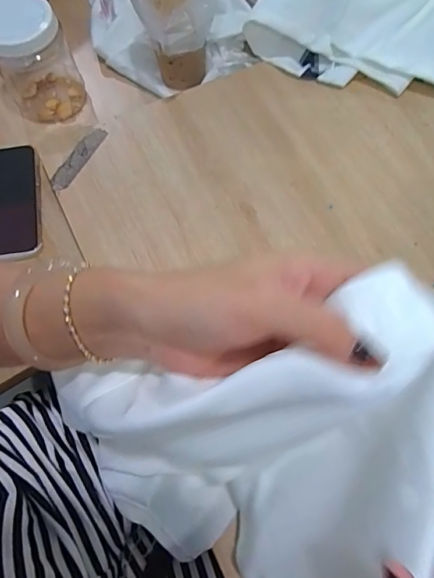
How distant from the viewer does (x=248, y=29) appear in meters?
0.548

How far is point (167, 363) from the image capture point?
216mm

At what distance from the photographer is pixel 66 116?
0.596 m

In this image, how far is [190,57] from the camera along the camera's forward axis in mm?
564

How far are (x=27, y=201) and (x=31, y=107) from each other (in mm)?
160

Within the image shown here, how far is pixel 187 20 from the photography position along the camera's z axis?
462 millimetres

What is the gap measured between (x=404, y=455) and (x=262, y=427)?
74 millimetres

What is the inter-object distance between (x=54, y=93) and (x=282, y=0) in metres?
0.334

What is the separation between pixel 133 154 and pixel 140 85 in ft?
0.589

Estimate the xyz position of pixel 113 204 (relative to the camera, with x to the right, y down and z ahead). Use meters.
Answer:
(-0.121, -0.100, 0.495)

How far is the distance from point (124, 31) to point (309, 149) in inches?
13.52

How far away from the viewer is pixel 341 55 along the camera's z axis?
1.794ft

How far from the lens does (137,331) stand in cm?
20.8

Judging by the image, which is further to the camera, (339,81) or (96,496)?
(339,81)

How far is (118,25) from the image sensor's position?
24.43 inches

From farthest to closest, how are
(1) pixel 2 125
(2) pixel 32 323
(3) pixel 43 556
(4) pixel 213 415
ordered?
(1) pixel 2 125
(3) pixel 43 556
(2) pixel 32 323
(4) pixel 213 415

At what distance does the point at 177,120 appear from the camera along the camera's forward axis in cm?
53.5

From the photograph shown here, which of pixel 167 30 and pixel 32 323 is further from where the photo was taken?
pixel 167 30

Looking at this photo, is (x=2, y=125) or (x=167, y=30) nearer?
(x=167, y=30)

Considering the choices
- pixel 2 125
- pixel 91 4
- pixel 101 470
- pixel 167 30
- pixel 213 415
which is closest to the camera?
pixel 213 415

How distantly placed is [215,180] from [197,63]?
0.639 feet

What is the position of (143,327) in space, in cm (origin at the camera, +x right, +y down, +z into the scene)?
(-3.5, 1.9, 20.4)

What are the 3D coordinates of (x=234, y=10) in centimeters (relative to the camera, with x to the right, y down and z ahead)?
(2.7, -42.0, 62.2)
